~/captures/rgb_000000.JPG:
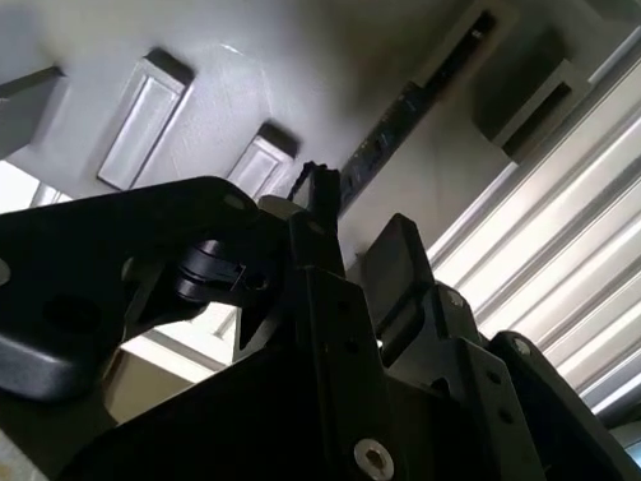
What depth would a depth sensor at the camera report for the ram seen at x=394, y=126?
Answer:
Approximately 183 millimeters
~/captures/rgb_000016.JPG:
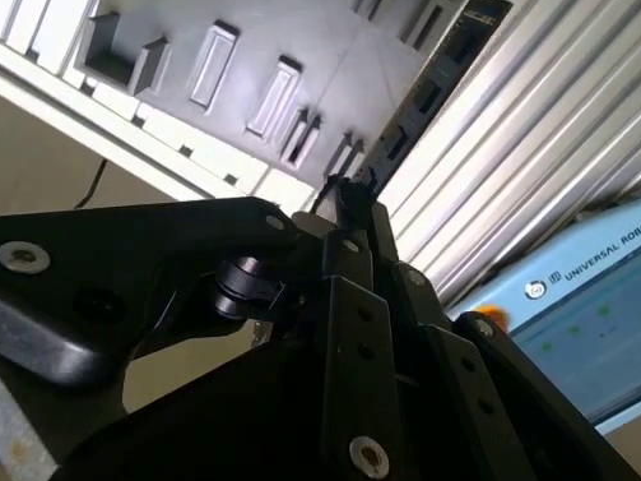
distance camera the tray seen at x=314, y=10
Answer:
Approximately 329 millimeters
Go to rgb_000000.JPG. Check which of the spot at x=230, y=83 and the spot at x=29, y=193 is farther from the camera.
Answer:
The spot at x=29, y=193
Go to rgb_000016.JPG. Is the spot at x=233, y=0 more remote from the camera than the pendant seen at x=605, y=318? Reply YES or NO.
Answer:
NO
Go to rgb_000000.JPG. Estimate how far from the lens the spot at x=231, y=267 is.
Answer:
Approximately 106 millimeters
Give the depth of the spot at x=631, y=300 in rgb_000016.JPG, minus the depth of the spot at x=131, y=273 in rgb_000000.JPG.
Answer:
321 millimeters
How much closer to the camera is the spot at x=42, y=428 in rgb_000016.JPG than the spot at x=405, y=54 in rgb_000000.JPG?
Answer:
119 millimeters
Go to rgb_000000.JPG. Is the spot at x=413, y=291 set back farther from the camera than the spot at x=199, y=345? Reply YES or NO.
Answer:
NO
